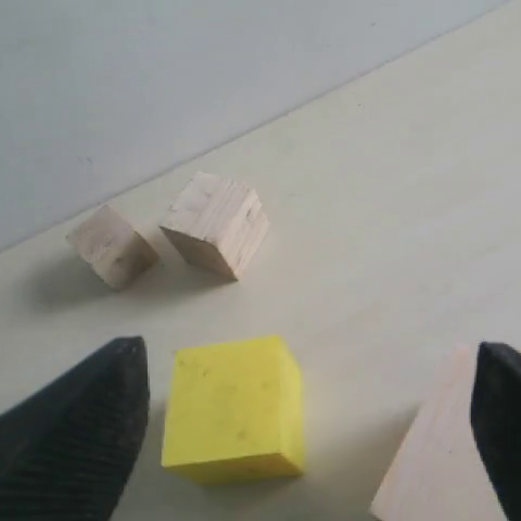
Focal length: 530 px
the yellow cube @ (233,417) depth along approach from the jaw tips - 12 cm
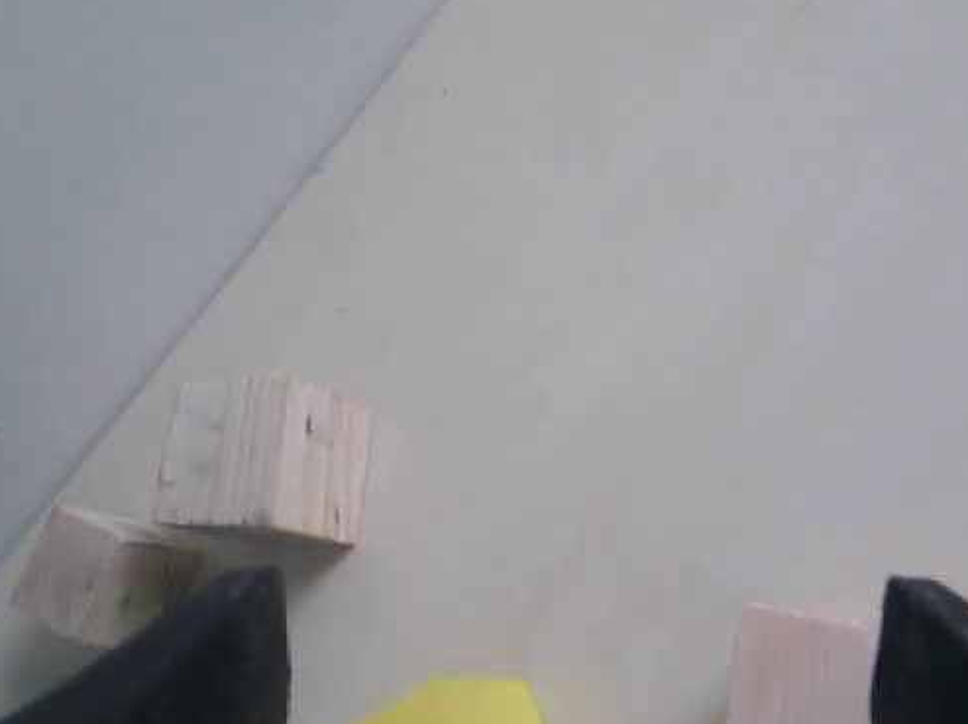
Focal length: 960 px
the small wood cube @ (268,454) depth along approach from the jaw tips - 19 cm
